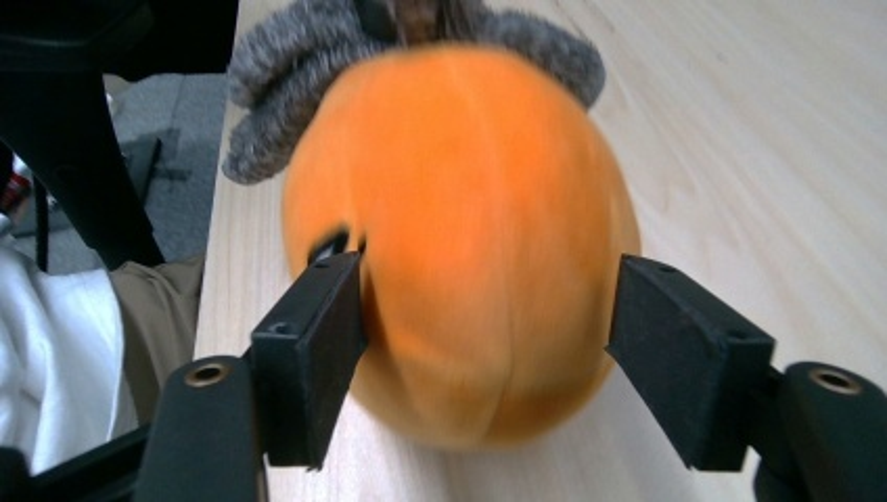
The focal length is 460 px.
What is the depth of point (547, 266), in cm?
11.6
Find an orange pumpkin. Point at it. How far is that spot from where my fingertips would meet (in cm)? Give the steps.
Where the fingertips would meet: pixel (479, 277), depth ~ 11.2 cm
Orange pumpkin: pixel (455, 164), depth ~ 11.6 cm
Forward = object depth - fingertip depth = 11.6 - 11.2 = 0.4 cm
Right of the fingertips ~ -0.6 cm
Down from the fingertips ~ -2.9 cm
Total distance = sqrt(forward**2 + right**2 + down**2) = sqrt(0.4**2 + (-0.6)**2 + (-2.9)**2) = 3.0 cm
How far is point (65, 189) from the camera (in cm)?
39.3
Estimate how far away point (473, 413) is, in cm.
11.9
